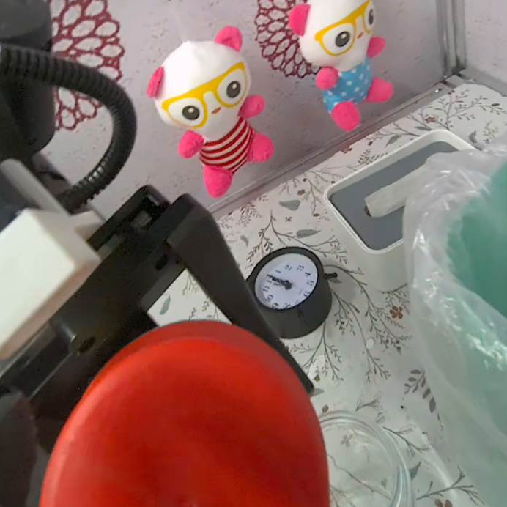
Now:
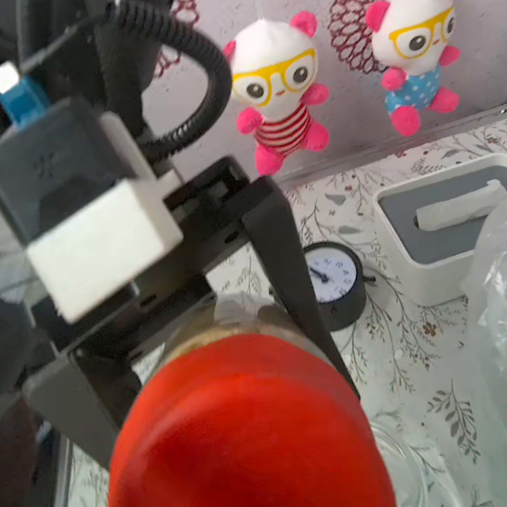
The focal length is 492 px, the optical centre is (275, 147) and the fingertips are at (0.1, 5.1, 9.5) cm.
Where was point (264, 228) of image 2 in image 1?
[190, 245]
